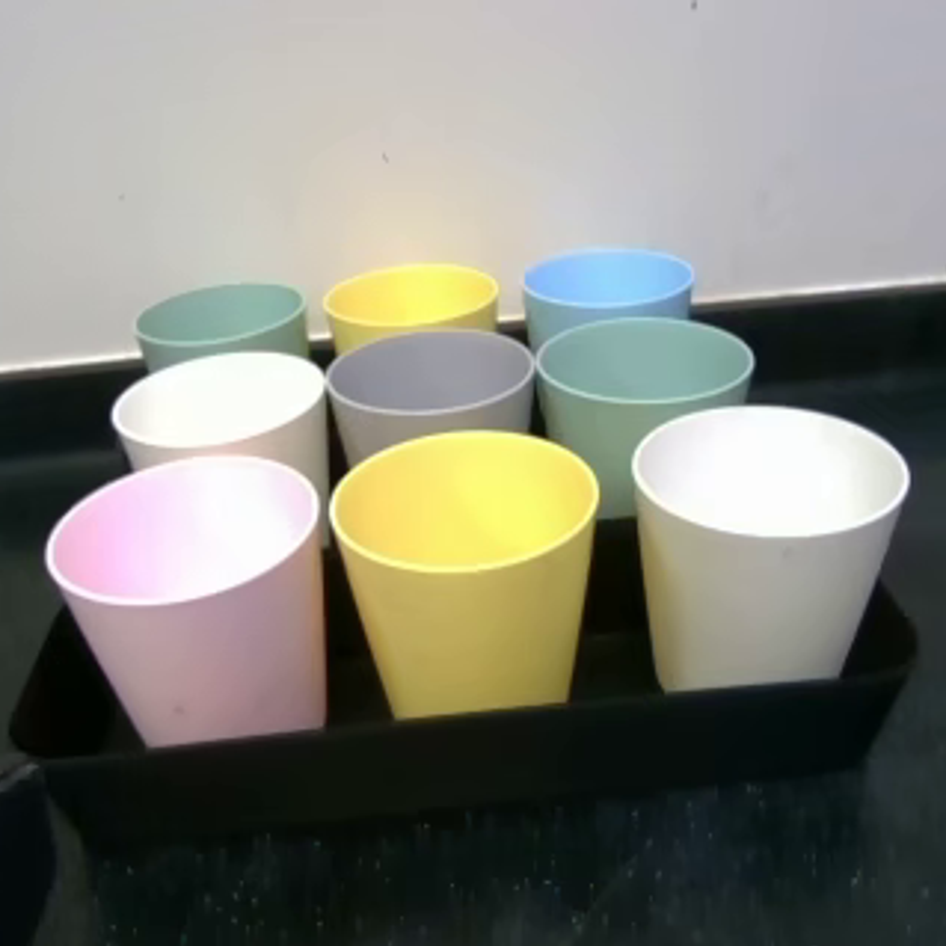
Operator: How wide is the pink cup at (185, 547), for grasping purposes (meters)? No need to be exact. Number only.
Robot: 0.06
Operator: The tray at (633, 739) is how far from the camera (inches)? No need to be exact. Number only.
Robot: 11
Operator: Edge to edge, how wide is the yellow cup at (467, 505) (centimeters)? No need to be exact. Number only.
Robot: 6
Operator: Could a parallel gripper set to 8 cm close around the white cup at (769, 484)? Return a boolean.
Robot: True
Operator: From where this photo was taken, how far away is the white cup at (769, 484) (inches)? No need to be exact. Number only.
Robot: 12
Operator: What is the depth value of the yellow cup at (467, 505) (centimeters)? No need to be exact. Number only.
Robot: 30
